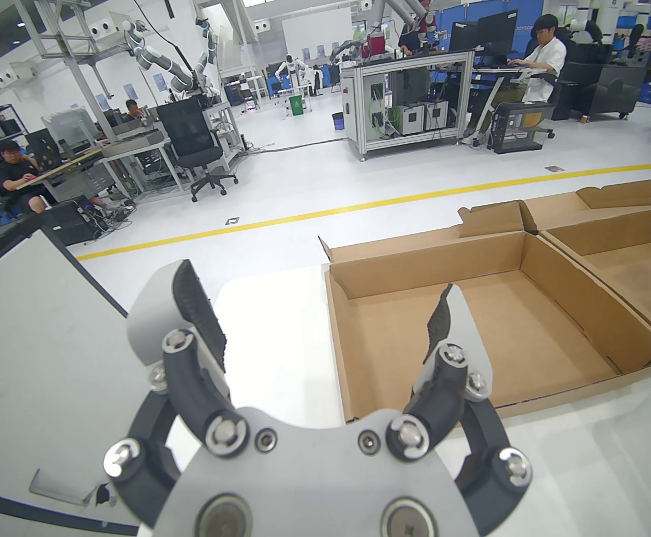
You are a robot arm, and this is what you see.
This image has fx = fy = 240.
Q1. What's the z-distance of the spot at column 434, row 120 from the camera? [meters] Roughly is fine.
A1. Its depth is about 2.7 m.

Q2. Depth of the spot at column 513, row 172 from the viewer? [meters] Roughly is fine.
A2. Somewhere near 2.1 m.

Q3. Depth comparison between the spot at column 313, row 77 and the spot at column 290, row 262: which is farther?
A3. The spot at column 313, row 77, I'd say.

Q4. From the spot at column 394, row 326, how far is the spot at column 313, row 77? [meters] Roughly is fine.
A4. Roughly 7.0 m in a straight line.

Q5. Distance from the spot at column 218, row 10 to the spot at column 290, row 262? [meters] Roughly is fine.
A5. Looks like 5.6 m.

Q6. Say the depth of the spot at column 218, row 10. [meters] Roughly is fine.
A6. Around 4.1 m.

